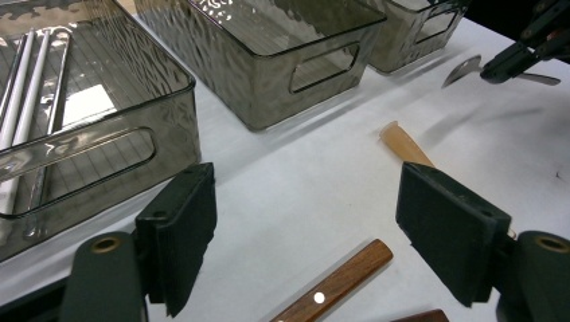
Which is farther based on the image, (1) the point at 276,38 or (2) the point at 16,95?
(1) the point at 276,38

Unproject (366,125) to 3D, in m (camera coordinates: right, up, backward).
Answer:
(0.080, 0.036, -0.288)

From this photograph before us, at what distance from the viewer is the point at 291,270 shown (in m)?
0.19

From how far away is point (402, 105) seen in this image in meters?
0.32

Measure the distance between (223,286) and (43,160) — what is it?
0.12 metres

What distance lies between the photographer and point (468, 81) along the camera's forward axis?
366 millimetres

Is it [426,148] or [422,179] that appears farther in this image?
[426,148]

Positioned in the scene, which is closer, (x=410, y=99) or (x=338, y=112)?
(x=338, y=112)

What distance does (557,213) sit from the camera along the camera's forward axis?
246 millimetres

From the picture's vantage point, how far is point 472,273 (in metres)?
0.07

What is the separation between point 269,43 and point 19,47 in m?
0.26

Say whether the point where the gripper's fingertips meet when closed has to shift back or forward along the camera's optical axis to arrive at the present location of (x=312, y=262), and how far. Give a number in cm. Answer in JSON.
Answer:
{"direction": "forward", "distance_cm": 8.0}

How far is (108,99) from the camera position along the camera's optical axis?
26.2 centimetres

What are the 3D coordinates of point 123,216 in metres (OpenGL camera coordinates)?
(-0.109, -0.037, -0.196)

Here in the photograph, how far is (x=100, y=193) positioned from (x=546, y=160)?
392mm

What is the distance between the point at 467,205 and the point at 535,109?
0.38 m

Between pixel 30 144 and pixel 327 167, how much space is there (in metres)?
0.19

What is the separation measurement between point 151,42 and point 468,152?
0.961 feet

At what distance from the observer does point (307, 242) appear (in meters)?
0.20

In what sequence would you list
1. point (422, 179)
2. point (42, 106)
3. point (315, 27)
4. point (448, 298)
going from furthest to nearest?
1. point (315, 27)
2. point (42, 106)
3. point (448, 298)
4. point (422, 179)

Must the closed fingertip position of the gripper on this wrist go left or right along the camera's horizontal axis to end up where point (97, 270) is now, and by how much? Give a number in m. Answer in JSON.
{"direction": "left", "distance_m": 0.046}

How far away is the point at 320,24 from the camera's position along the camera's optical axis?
337 mm

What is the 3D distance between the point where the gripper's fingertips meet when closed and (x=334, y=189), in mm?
125

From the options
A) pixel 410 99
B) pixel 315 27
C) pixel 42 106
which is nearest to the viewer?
pixel 42 106

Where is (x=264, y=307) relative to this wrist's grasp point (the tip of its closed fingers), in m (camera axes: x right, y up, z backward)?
(-0.022, -0.080, -0.059)

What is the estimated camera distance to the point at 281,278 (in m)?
0.18

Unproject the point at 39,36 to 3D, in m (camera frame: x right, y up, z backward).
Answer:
(-0.261, 0.133, -0.308)
